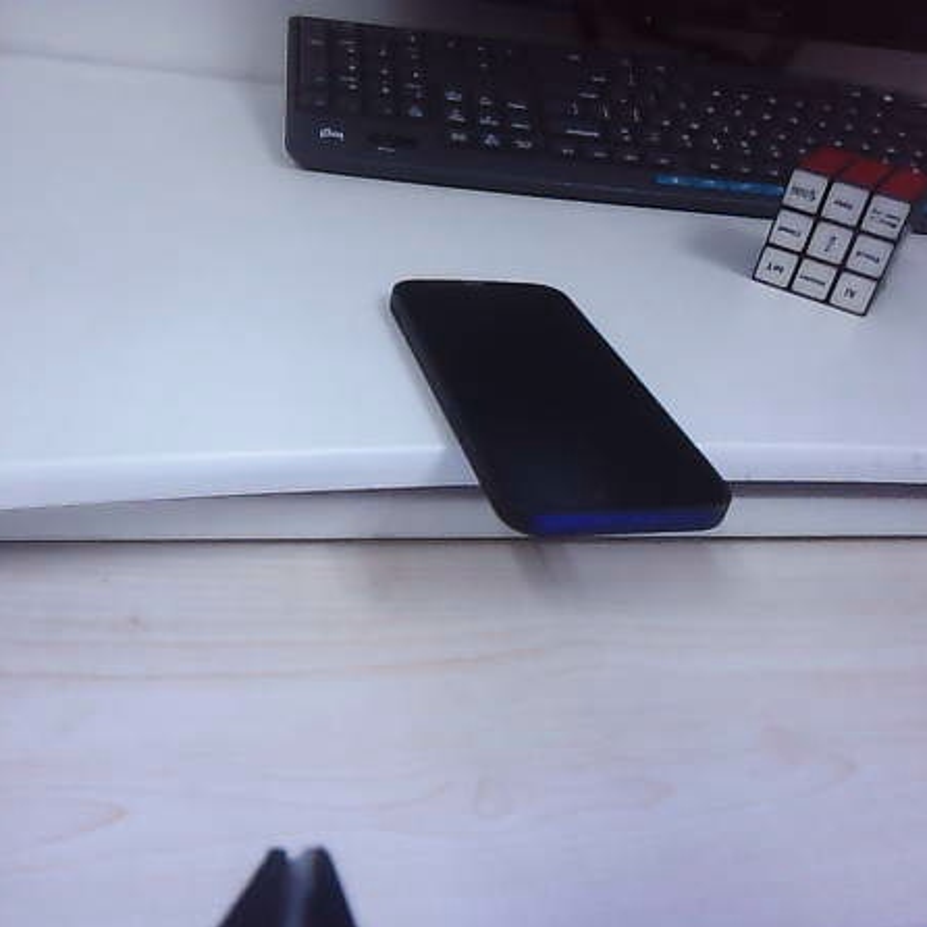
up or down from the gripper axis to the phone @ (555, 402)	down
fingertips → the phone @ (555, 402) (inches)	10.5
